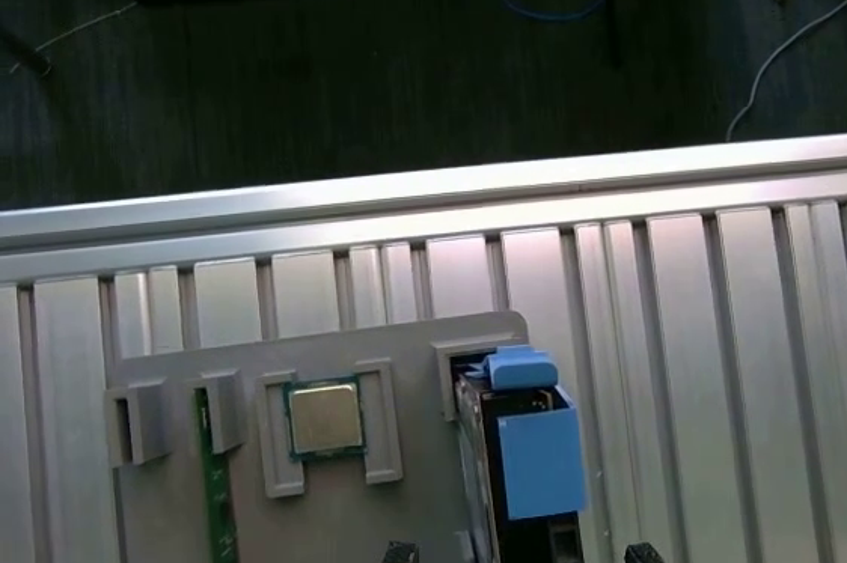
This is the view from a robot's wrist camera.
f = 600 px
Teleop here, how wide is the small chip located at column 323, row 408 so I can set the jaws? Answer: 33 mm.
